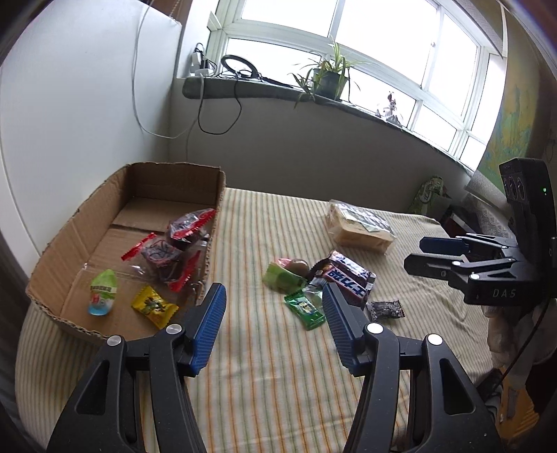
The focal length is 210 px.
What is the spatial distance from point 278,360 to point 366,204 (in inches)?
34.24

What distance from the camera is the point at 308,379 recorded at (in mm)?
159

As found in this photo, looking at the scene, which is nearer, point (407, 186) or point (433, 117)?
point (407, 186)

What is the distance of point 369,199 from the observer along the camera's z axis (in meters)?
0.884

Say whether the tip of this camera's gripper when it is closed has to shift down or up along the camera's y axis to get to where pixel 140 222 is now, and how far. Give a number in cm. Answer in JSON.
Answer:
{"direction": "up", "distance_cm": 4.9}

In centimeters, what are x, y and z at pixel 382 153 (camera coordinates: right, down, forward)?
(43.8, -31.8, 75.2)

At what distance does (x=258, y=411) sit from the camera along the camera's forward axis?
0.420ft

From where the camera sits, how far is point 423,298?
0.864 feet

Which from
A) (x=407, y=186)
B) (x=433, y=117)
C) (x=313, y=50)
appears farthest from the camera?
(x=433, y=117)

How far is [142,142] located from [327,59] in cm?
130.9

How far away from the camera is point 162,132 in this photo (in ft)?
1.880

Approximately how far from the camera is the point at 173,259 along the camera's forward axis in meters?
0.193

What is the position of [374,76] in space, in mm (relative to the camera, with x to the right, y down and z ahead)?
(721, -1119, 1121)

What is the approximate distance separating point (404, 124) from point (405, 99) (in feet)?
0.740

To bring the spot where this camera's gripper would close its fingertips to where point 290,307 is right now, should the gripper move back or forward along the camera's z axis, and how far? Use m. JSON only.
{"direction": "forward", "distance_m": 0.090}

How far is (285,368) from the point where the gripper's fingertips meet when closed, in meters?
0.094

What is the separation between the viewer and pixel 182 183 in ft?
0.998

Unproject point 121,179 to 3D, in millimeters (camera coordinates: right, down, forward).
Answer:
(-233, -79, 260)

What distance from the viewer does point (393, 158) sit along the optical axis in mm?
768

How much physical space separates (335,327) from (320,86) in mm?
751

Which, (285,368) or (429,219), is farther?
(429,219)

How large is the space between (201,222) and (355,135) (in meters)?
0.711

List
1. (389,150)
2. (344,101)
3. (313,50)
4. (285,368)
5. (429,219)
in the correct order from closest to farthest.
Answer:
(285,368), (429,219), (344,101), (389,150), (313,50)

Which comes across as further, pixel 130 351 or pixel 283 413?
pixel 283 413

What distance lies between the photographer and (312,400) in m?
0.142

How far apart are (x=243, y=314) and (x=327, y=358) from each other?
95 mm

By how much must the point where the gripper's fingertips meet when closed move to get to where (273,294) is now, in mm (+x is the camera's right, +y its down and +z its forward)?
(-1, 34, 100)
